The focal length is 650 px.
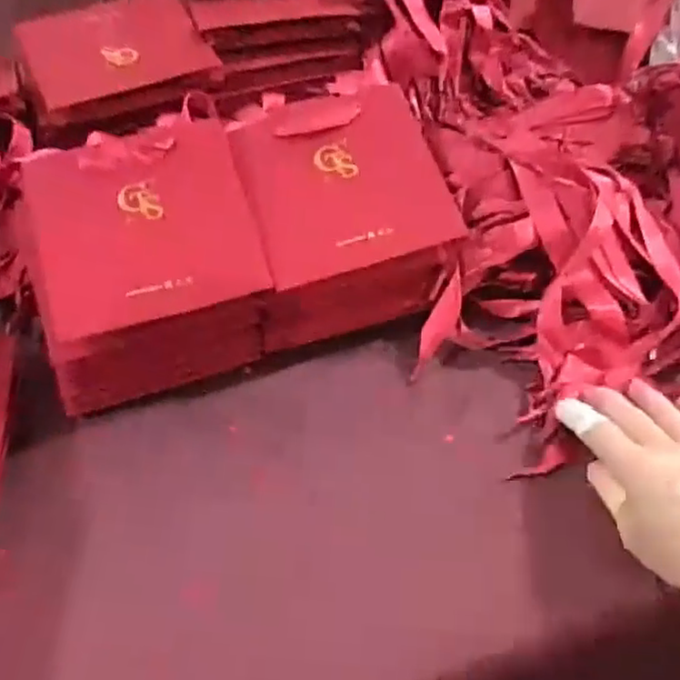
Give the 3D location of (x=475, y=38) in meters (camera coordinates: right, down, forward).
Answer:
(0.122, -0.271, 0.586)

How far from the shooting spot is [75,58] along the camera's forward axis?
1.713ft

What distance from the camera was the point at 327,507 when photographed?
44.0 centimetres

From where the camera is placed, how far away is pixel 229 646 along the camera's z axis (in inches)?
16.50

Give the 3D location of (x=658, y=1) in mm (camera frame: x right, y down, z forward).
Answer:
(299, -318, 614)

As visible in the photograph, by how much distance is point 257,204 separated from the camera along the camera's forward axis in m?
0.457

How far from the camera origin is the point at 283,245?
17.45 inches

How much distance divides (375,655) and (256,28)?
0.500 meters

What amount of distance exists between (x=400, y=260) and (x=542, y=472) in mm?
180

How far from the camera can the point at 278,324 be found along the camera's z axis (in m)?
0.476

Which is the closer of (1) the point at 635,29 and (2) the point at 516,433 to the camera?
(2) the point at 516,433

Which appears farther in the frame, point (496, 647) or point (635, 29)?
point (635, 29)

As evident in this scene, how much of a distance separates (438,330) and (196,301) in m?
0.171

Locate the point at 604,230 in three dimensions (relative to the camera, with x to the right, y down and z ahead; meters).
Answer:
(0.189, -0.078, 0.467)

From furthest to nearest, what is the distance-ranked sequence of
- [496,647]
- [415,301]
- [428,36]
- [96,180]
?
[428,36], [415,301], [96,180], [496,647]

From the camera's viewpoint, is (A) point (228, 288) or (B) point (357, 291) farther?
(B) point (357, 291)

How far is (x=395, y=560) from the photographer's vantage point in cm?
43.3

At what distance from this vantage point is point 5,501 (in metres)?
0.422

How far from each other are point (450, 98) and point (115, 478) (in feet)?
1.426

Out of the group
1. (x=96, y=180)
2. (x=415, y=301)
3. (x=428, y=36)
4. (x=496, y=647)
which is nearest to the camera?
(x=496, y=647)

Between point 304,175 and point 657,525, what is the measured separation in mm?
319

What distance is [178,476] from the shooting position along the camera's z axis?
443 millimetres
